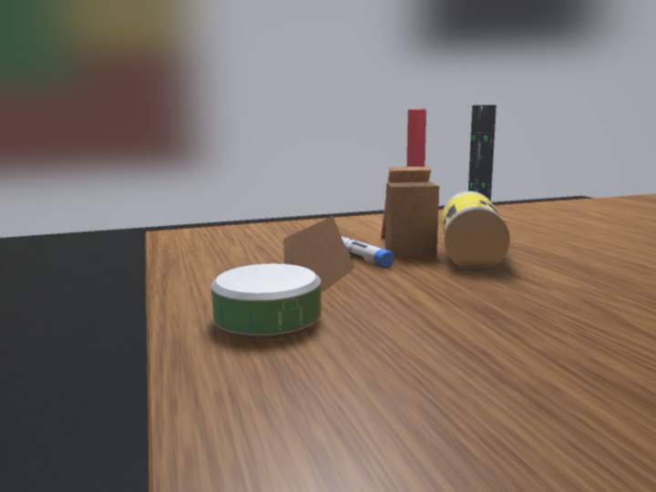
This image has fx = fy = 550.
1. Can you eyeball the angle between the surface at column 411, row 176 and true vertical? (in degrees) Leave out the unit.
35
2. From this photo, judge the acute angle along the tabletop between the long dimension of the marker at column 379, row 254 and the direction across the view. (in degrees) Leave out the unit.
58
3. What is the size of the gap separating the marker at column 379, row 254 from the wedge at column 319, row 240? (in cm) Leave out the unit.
2.0
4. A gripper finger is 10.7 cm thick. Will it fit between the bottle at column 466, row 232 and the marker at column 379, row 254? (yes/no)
no
